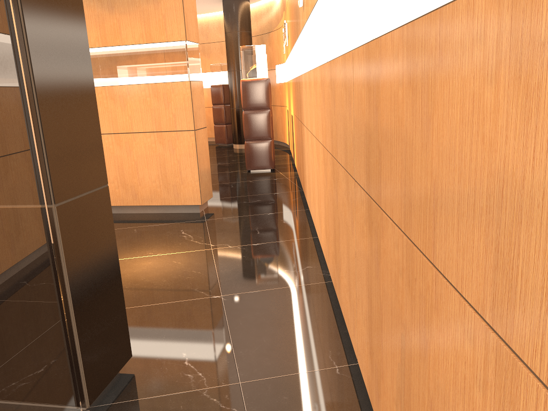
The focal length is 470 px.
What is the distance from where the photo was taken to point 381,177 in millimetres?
1452

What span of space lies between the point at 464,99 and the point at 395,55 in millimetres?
473

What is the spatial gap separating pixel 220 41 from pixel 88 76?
36.2ft

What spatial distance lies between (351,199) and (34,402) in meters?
1.42

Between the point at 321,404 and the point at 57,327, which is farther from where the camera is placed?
the point at 321,404

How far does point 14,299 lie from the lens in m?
1.54

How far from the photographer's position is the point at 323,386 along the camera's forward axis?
7.04 feet

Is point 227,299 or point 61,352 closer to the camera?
point 61,352

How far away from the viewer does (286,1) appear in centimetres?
786

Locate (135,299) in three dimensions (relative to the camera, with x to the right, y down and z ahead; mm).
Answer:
(-931, 629, 3180)

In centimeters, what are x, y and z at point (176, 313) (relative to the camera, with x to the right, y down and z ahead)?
(-60, 67, 294)

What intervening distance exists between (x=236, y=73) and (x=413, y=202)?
10154 millimetres

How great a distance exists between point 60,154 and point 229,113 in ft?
33.6

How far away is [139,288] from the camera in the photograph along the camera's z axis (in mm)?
3364

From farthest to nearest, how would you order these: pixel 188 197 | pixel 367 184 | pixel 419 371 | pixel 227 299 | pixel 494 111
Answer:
pixel 188 197
pixel 227 299
pixel 367 184
pixel 419 371
pixel 494 111

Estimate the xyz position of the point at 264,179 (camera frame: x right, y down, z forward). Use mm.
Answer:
(-151, -403, 7221)

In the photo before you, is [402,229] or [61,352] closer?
[402,229]

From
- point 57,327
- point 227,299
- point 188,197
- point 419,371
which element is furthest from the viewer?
point 188,197

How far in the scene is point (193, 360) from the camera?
2.41 m

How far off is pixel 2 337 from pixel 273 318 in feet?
5.27

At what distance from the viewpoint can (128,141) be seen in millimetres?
5276

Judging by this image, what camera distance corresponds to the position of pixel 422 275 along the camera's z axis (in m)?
1.09

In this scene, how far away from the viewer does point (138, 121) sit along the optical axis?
5201 millimetres
